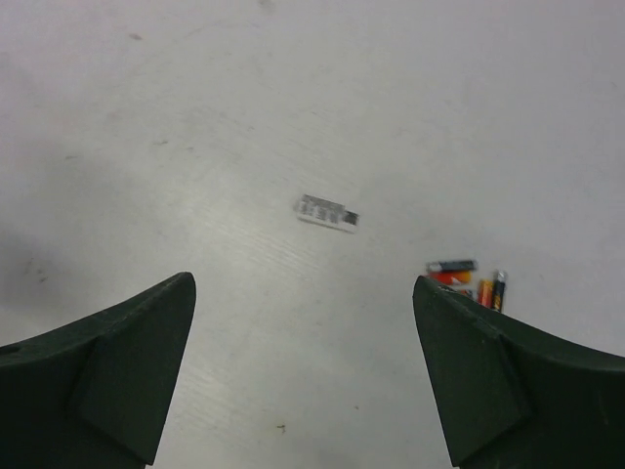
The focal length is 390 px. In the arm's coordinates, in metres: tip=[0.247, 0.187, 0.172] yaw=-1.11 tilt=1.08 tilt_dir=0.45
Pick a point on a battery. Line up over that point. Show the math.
Battery: at (443, 266)
Going straight down, the gripper lands at: (301, 300)
Error right in the image ≈ 0.121 m
Error up in the image ≈ 0.029 m
Image right, in the arm's axes = (cos(yaw), sin(yaw)) = (cos(-1.11), sin(-1.11)) = (0.445, -0.896)
Image up, in the arm's axes = (-sin(yaw), cos(yaw)) = (0.896, 0.445)
Move = error right * image right + error up * image up = 0.121 * (0.445, -0.896) + 0.029 * (0.896, 0.445) = (0.080, -0.096) m
New position = tip + move = (0.247, 0.187) + (0.080, -0.096) = (0.327, 0.091) m
Distance to move = sqrt(0.080^2 + (-0.096)^2) = 0.125 m
Lined up already (within 0.02 m)? 0.125 >= 0.02, so no
